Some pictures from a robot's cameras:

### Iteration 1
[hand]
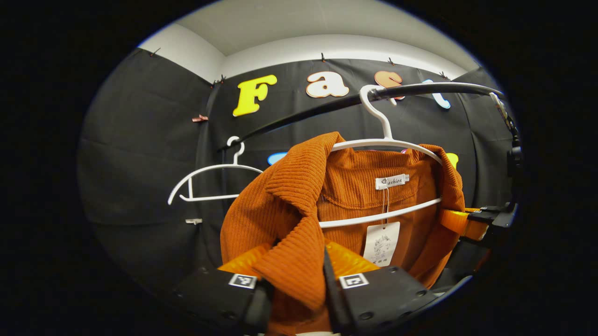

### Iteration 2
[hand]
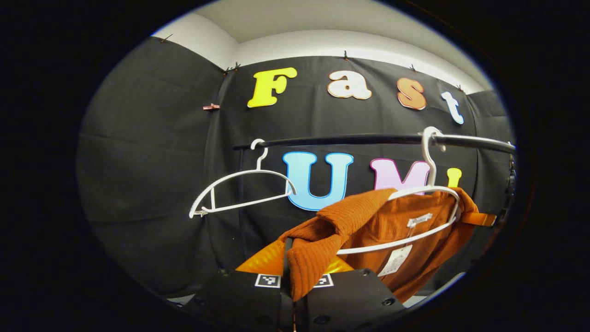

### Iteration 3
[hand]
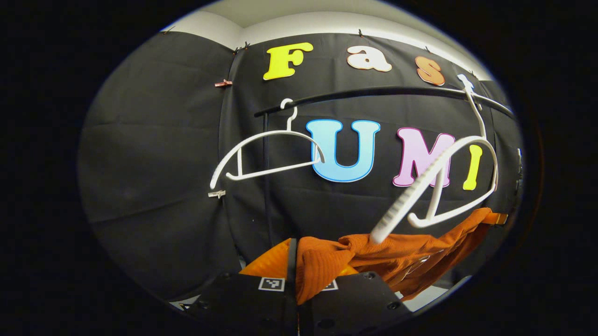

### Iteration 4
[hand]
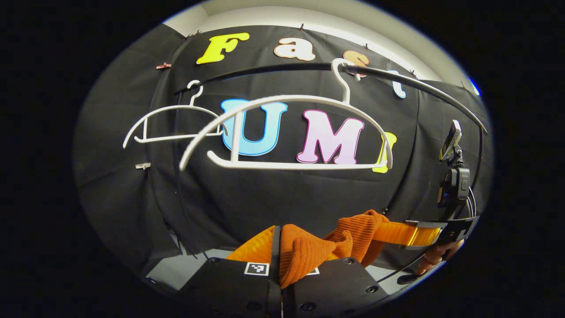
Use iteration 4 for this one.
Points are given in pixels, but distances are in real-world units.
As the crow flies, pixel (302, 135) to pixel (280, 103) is 220 millimetres.
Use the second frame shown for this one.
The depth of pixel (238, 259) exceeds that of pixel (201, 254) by 107 millimetres.
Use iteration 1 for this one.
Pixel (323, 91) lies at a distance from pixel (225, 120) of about 645 millimetres.
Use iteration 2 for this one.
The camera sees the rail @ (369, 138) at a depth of 203 millimetres.
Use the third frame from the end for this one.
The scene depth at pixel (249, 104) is 795 millimetres.
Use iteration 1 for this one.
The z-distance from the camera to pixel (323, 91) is 737 millimetres.
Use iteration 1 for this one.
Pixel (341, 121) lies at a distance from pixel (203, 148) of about 867 millimetres.
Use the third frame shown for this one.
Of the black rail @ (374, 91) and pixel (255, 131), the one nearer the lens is the black rail @ (374, 91).
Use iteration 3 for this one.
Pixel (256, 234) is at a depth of 865 millimetres.
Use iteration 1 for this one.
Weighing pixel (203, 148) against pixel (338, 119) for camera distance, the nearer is pixel (338, 119).
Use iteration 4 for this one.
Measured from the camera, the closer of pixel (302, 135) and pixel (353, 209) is pixel (302, 135).
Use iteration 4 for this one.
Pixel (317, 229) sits 852 millimetres from the camera.
